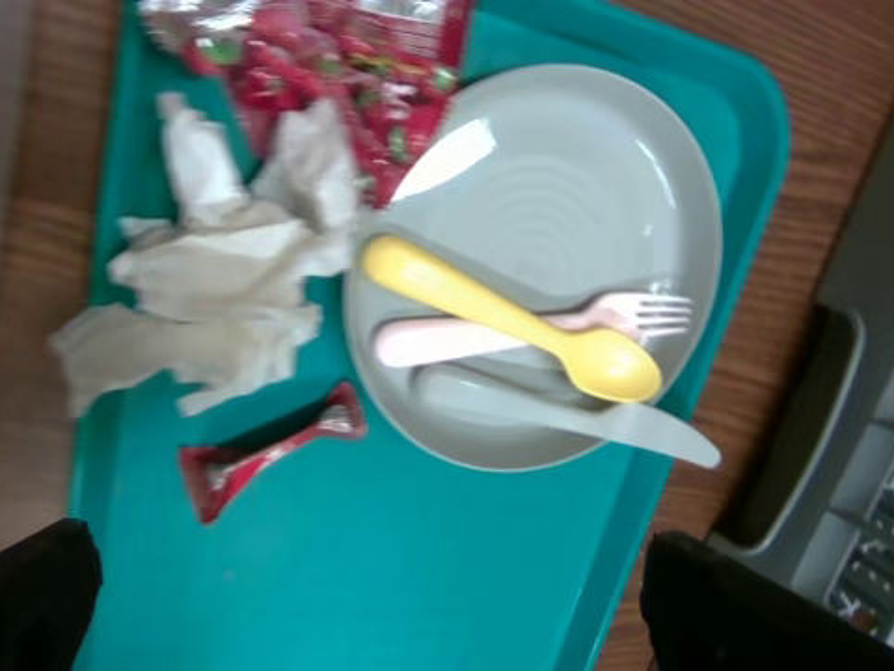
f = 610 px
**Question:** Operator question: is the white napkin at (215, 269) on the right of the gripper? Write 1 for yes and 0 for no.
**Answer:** 0

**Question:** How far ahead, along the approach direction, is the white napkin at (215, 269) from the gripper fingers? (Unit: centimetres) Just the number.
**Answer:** 13

